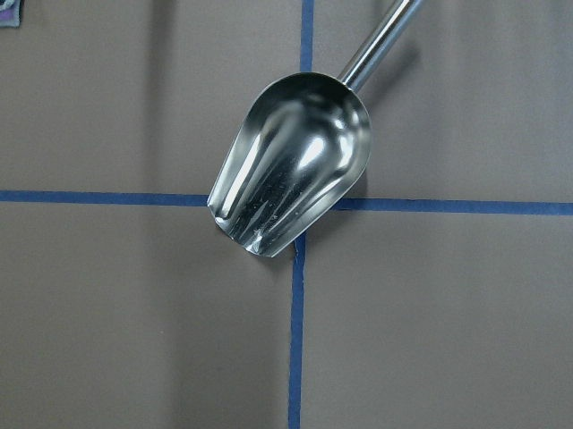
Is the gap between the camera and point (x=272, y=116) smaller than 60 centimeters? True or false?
True.
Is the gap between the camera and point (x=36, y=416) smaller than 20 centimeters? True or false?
False.
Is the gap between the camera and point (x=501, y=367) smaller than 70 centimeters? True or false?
True.
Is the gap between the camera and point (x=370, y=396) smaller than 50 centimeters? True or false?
True.
